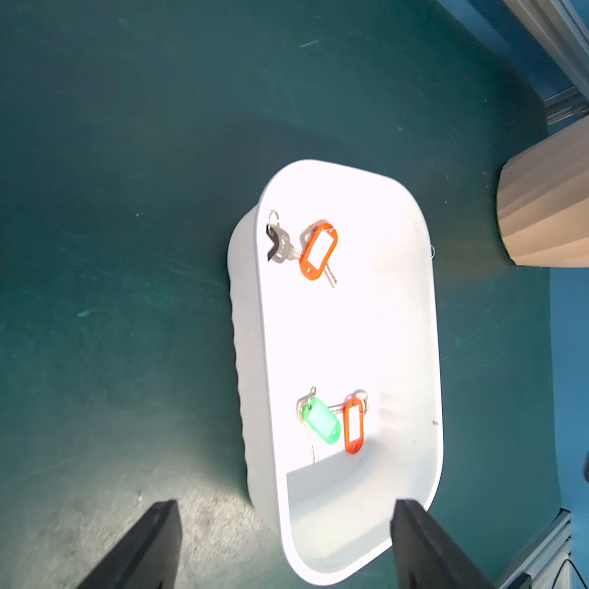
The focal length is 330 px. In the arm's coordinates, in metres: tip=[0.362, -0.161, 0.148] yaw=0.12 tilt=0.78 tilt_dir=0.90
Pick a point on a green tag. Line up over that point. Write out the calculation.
Green tag: pixel (320, 418)
Where the gripper would land: (162, 403)
Gap right in the picture ≈ 0.124 m
Gap up in the picture ≈ -0.026 m
Picture right, in the arm's axes = (cos(yaw), sin(yaw)) = (cos(0.12), sin(0.12)) = (0.993, 0.120)
Picture up, in the arm's axes = (-sin(yaw), cos(yaw)) = (-0.120, 0.993)
Move = gap right · picture right + gap up · picture up = 0.124 · (0.993, 0.120) + (-0.026) · (-0.120, 0.993) = (0.126, -0.011) m
Target = tip + move = (0.362, -0.161) + (0.126, -0.011) = (0.488, -0.172) m
Length of the move = √(0.126² + (-0.011)²) = 0.126 m
Lined up before the move (within 0.02 m)? 0.126 ≥ 0.02, so no
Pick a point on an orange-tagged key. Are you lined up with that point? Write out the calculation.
Orange-tagged key: pixel (320, 246)
Where the gripper would land: (162, 403)
Gap right in the picture ≈ 0.117 m
Gap up in the picture ≈ 0.105 m
Picture right, in the arm's axes = (cos(yaw), sin(yaw)) = (cos(0.12), sin(0.12)) = (0.993, 0.120)
Picture up, in the arm's axes = (-sin(yaw), cos(yaw)) = (-0.120, 0.993)
Move = gap right · picture right + gap up · picture up = 0.117 · (0.993, 0.120) + 0.105 · (-0.120, 0.993) = (0.104, 0.118) m
Target = tip + move = (0.362, -0.161) + (0.104, 0.118) = (0.466, -0.043) m
Length of the move = √(0.104² + 0.118²) = 0.157 m
Lined up (within 0.02 m)? 0.157 ≥ 0.02, so no
